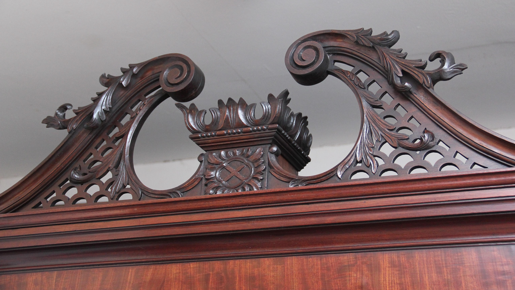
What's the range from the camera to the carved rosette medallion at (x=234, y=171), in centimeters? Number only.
139.7

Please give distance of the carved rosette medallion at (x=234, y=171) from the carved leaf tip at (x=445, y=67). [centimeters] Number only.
40.4

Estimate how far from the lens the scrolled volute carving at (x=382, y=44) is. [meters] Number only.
1.378

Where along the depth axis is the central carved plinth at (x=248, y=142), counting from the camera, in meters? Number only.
1.415

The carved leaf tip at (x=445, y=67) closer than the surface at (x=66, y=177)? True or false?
true

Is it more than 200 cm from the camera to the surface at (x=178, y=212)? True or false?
false

